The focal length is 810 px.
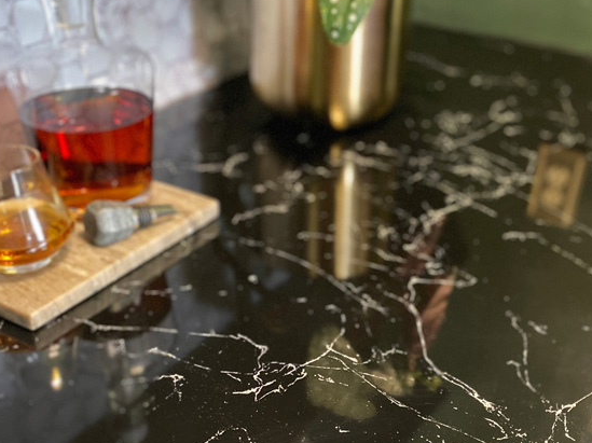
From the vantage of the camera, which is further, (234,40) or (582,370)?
(234,40)

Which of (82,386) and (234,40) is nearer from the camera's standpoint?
(82,386)

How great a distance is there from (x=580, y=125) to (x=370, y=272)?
0.55 m

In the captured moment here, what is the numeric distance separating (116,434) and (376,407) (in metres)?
0.23

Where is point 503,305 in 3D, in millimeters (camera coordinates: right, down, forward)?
(224, 91, 874)

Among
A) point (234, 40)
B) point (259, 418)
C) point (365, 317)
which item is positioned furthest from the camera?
point (234, 40)

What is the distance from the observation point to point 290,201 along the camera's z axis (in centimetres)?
108

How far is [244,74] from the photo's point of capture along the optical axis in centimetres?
148

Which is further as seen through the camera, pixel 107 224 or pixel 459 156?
pixel 459 156

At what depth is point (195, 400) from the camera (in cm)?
74

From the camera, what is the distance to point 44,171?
87cm

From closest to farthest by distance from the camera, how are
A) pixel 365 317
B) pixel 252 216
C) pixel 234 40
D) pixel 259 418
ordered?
pixel 259 418
pixel 365 317
pixel 252 216
pixel 234 40

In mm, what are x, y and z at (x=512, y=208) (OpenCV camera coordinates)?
(284, -16, 1064)

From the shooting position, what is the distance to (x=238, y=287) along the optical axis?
2.95 ft

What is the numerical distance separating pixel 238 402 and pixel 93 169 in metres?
0.37

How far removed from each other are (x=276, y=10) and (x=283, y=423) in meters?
0.66

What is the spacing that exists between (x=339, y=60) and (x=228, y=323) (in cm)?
49

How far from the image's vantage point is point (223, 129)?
128cm

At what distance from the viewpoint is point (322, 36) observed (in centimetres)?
116

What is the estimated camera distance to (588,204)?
1076 millimetres

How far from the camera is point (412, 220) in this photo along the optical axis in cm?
104

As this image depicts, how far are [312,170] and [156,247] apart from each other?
0.30 metres

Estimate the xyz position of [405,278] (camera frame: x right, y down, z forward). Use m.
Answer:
(0.12, 0.07, 0.92)
